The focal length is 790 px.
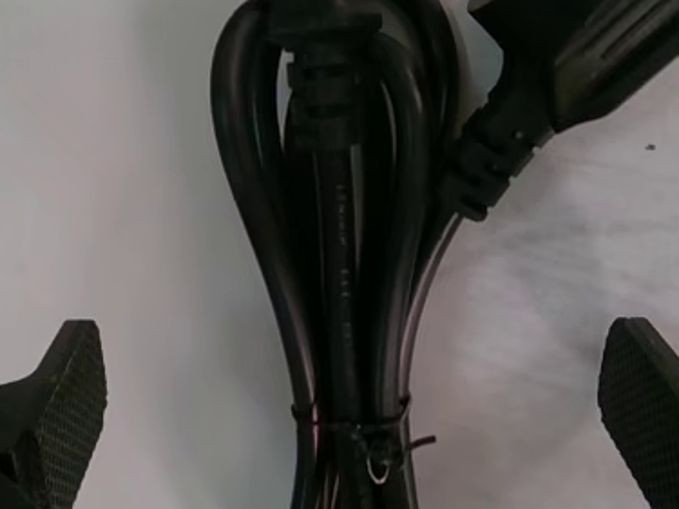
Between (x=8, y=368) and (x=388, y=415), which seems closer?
(x=388, y=415)

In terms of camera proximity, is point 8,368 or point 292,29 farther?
point 8,368

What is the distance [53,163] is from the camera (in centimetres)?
19.2

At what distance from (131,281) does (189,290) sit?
0.016 m

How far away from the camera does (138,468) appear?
0.210m

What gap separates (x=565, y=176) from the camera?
15.7 centimetres

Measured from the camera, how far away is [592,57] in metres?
0.124

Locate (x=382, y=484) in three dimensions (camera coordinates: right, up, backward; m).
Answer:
(0.008, -0.044, -0.150)

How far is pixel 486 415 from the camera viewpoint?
17.5cm

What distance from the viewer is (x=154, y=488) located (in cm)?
21.0

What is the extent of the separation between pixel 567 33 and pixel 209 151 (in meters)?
0.087

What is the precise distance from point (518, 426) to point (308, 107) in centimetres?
8.7

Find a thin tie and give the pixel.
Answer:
(361, 441)

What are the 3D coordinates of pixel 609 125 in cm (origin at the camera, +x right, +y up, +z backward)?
(5.1, 2.4, -15.2)

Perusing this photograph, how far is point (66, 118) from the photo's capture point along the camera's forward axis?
188mm

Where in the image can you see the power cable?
(346, 267)

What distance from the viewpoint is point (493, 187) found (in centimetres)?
13.8

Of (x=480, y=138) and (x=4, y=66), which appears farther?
(x=4, y=66)

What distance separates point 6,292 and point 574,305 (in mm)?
144
